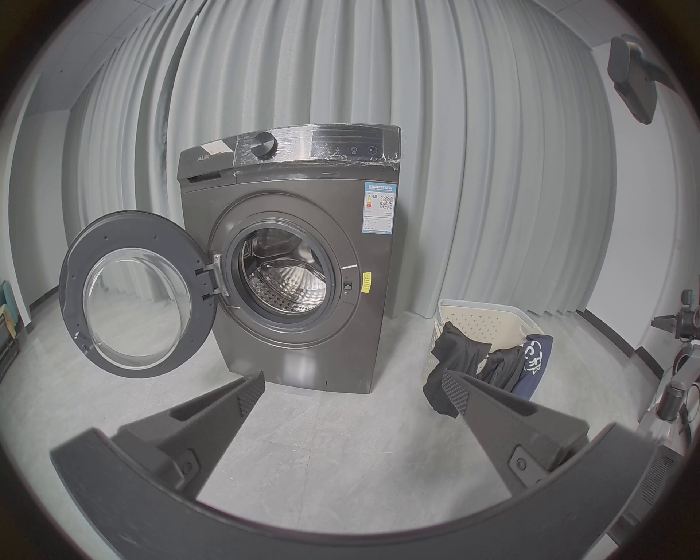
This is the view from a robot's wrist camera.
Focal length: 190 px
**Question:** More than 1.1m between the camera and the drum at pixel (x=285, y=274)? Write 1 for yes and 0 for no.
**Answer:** 0

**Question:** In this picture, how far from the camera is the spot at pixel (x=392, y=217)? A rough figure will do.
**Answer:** roughly 40cm

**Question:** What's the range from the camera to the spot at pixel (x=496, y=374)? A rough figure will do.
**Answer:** roughly 41cm

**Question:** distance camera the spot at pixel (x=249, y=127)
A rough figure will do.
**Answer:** roughly 73cm

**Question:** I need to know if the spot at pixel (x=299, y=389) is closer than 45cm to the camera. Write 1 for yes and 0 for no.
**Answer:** 0

